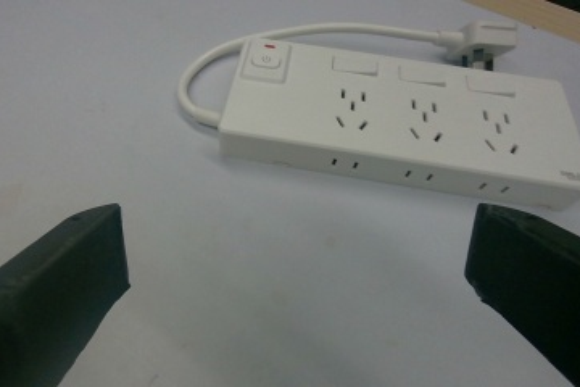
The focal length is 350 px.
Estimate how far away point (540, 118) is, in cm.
21.4
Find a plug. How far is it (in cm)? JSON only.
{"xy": [487, 36], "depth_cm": 23.9}
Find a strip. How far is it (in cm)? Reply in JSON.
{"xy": [406, 121], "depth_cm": 20.9}
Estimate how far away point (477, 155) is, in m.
0.199
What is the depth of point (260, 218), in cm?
20.1
